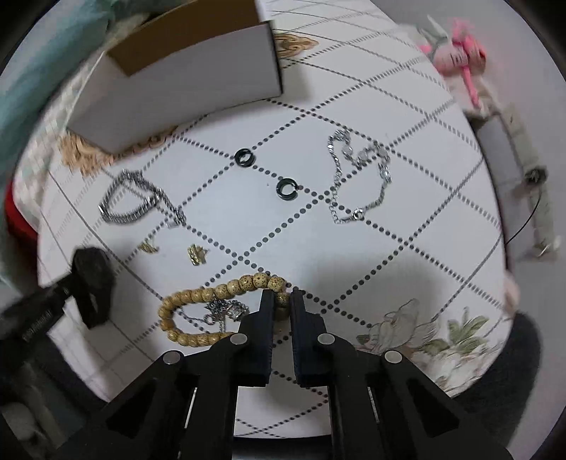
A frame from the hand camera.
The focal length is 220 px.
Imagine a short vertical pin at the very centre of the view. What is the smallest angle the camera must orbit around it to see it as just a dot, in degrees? 11
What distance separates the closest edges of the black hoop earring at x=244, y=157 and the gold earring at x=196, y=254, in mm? 63
